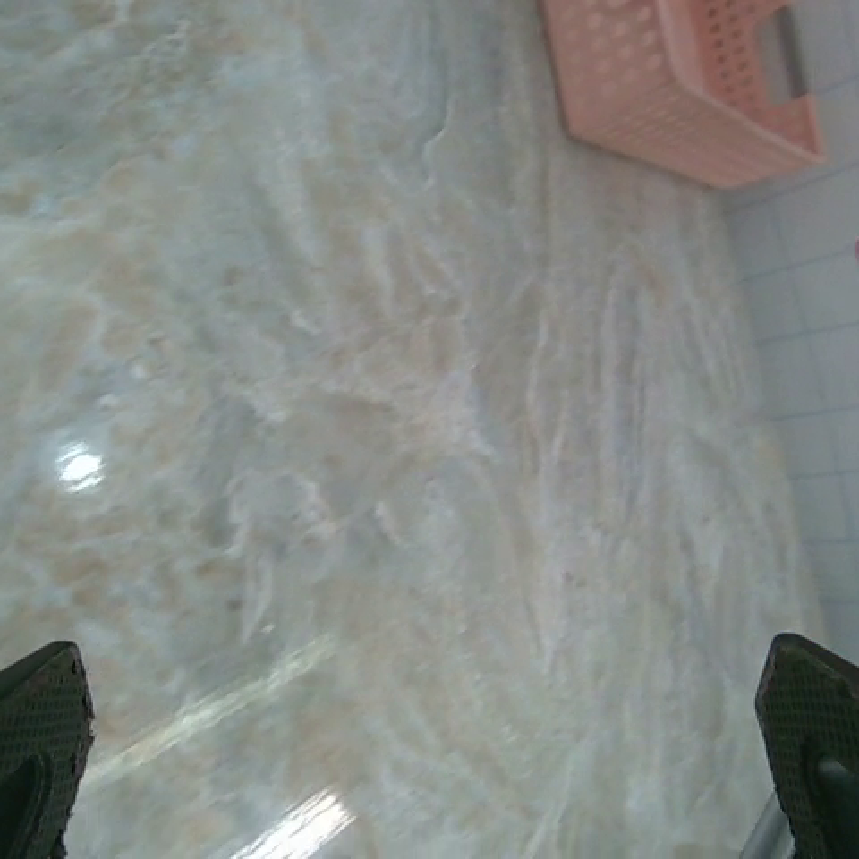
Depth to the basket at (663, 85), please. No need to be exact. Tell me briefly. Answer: The camera's distance to the basket comes out to 16in.
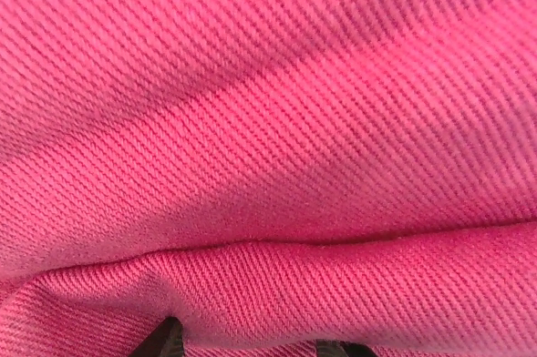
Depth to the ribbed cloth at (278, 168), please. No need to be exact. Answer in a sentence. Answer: The camera's distance to the ribbed cloth comes out to 3in.
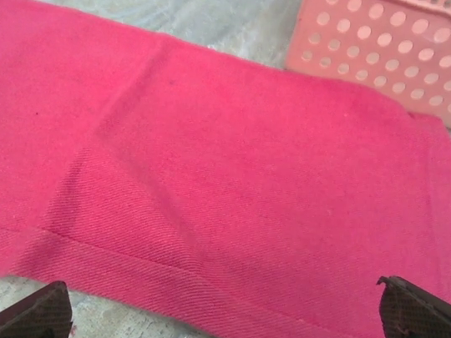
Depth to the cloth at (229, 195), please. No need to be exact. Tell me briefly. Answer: The camera's distance to the cloth comes out to 8in.
